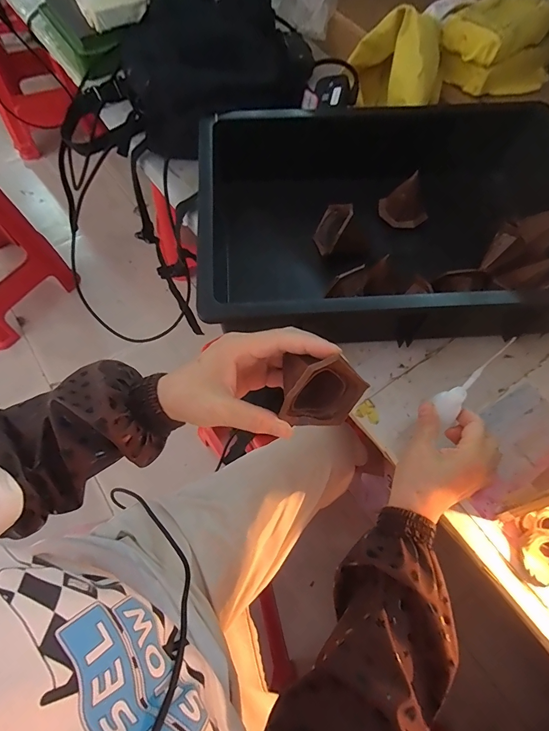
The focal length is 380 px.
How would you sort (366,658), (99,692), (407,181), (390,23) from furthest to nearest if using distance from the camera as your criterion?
(390,23) > (407,181) > (366,658) > (99,692)

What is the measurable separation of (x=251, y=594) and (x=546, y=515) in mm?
352

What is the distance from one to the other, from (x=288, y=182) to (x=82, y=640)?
0.597 m

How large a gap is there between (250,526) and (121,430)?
226mm

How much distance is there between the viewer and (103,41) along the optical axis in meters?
0.698

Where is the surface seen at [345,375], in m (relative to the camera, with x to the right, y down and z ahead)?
(0.052, 0.011, 0.277)

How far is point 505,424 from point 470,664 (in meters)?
0.803

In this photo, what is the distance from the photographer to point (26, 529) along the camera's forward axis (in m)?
0.331

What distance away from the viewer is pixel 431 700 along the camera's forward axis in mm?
275

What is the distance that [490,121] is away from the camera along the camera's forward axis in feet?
1.752

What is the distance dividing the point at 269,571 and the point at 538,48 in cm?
83.2

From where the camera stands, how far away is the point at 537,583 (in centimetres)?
32.5

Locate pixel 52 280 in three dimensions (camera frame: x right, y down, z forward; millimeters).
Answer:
(-754, -271, 1323)

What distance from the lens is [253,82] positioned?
551 mm

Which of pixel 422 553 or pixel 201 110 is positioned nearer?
pixel 422 553

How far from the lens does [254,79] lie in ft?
1.806

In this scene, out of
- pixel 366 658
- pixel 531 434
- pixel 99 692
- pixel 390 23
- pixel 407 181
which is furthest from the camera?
pixel 390 23

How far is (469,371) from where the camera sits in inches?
17.40

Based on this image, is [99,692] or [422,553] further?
[422,553]

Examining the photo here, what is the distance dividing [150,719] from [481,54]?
795 mm

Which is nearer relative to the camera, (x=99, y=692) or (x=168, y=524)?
(x=99, y=692)

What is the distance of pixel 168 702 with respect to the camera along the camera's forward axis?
8.54 inches

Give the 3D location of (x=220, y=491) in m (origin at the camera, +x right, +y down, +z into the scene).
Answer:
(-0.067, 0.163, 0.456)
